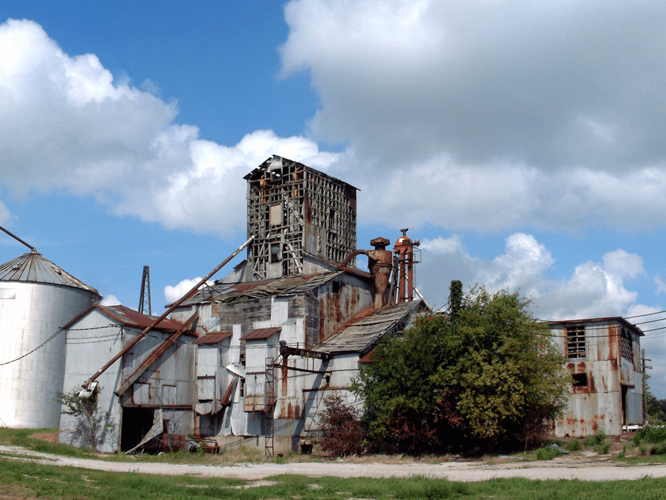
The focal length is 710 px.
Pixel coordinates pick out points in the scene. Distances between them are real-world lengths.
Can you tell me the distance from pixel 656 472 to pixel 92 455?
27.9 metres

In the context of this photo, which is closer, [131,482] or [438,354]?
[131,482]

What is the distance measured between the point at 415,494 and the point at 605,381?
76.4 ft

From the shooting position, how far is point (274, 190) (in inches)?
2176

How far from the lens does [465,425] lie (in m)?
36.4

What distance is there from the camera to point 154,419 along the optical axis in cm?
4300

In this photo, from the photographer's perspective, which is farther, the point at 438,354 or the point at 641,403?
the point at 641,403

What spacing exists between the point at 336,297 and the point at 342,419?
10.8 m

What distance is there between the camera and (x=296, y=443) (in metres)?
41.9

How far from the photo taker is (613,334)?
40.5 m

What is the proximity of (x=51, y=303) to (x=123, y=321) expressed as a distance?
1100 centimetres

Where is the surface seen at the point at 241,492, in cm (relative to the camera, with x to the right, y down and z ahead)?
(-276, 733, 2131)

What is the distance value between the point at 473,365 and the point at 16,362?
32153mm

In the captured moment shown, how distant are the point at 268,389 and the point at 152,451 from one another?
310 inches

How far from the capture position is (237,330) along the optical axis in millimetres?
47180

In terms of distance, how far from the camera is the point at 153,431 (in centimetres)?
4200

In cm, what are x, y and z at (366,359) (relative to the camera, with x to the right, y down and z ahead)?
(192, 627, 4059)

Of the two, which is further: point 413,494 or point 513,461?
point 513,461

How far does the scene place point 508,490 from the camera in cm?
2084

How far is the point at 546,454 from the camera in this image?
32364 mm

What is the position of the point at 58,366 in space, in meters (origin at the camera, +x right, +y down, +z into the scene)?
(-19.67, 8.34, 50.37)

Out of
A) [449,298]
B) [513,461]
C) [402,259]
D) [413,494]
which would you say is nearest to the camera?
[413,494]

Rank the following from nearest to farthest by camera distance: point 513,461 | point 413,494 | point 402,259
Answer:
point 413,494 < point 513,461 < point 402,259
